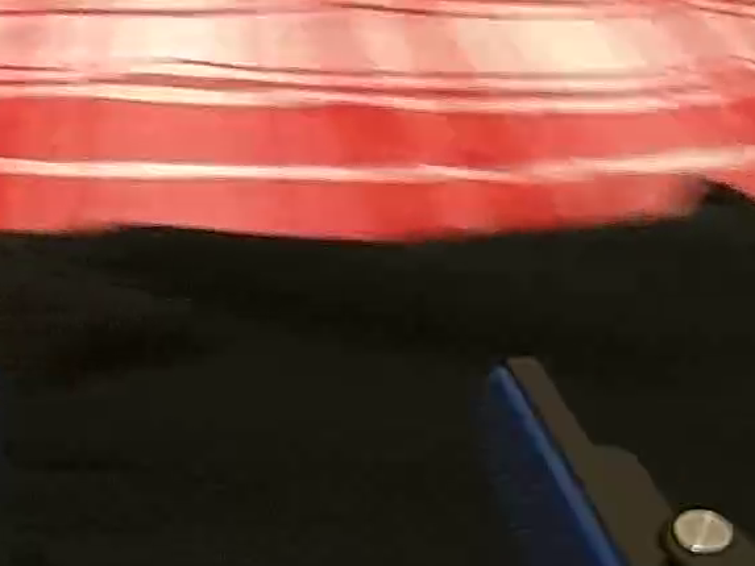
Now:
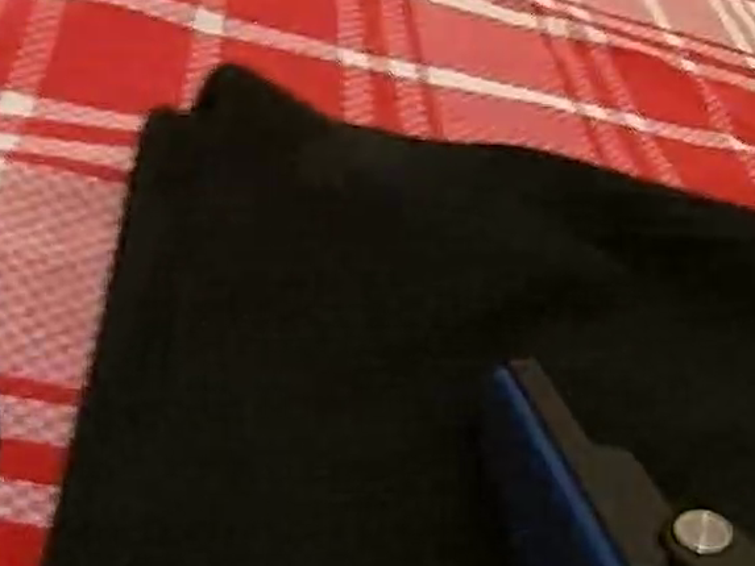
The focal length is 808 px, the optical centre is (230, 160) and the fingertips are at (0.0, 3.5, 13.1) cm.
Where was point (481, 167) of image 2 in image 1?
[96, 252]
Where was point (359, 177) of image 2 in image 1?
out of view
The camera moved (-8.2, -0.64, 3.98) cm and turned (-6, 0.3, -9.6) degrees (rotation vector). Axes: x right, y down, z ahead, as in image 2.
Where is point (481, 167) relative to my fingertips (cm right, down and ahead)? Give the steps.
Same point in image 1: (96, 252)
Lens distortion: small
Corrected for the turn = (96, 252) rotated by (6, -0.3, 9.6) degrees = (86, 144)
Shift in x = 86 - 481 = -395 px
Pixels from centre = 86 - 230 = -144 px
Depth = (focal length × move right - pixels from centre × move ahead) / shift = (808 × (-8.2) - (-144) × 3.98) / (-395) = (-6625.6 - (-573.12)) / (-395) = -6052.48 / (-395) = 15.3 cm
Right of the camera ≈ 4.9 cm
Down from the camera ≈ 0.1 cm
Offset = (right, down, depth) - fingertips = (4.9, 0.1, 15.3) - (0.0, 3.5, 13.1) = (4.9, -3.4, 2.2) cm
Would closing now pinch that exact spot? no
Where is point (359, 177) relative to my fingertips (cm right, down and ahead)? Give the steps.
Same point in image 1: out of view, so can't triangulate
Depth ≈ 13.9 cm
Right of the camera = (x - centre x) × depth / focal length = (359 - 230) × 13.9 / 808 = 2.2 cm
Down from the camera = (y - centre y) × depth / focal length = (177 - 160) × 13.9 / 808 = 0.3 cm
Offset = (right, down, depth) - fingertips = (2.2, 0.3, 13.9) - (0.0, 3.5, 13.1) = (2.2, -3.2, 0.8) cm
Would closing now pinch that exact spot? no
